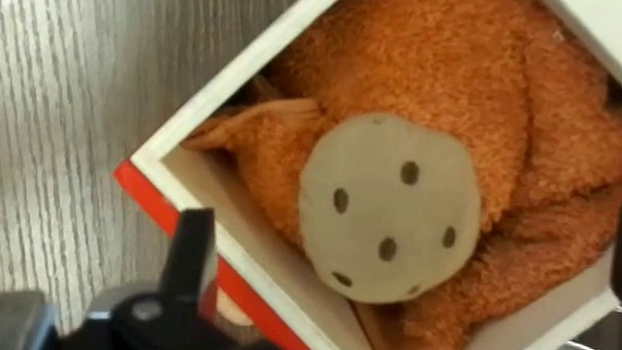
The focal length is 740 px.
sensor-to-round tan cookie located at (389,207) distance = 20.0 centimetres
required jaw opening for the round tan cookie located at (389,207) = 5.1 centimetres
